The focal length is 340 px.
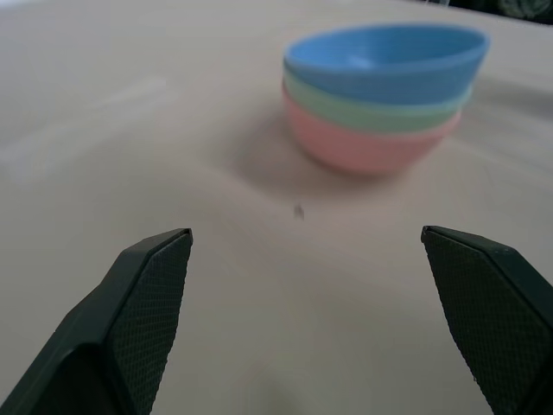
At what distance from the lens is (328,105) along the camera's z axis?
21.7cm

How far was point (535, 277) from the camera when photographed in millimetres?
66

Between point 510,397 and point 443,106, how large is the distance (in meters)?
0.185

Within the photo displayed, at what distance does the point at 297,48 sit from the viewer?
0.861 ft

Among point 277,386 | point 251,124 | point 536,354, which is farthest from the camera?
point 251,124

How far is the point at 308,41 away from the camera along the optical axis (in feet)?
0.881

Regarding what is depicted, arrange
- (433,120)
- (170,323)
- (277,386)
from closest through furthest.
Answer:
(170,323)
(277,386)
(433,120)

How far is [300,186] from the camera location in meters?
0.245

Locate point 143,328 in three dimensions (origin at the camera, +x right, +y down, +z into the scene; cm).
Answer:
(-2.6, 2.4, 6.7)

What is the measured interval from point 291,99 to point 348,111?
0.163 feet

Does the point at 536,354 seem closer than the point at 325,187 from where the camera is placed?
Yes

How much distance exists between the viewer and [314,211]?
228mm

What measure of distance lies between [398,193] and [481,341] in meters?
0.176

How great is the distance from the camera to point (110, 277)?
0.068m

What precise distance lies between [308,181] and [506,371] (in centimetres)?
19.1

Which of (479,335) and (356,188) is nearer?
(479,335)

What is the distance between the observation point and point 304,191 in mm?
241

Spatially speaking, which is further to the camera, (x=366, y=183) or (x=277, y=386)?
(x=366, y=183)

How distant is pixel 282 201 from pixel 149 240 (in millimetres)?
154

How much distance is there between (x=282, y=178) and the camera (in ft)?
0.823

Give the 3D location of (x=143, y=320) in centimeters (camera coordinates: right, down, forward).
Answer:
(-2.6, 2.2, 6.7)

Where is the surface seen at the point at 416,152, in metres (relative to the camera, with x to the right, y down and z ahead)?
(0.097, -0.039, 0.235)

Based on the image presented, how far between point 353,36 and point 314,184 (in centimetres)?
13.9
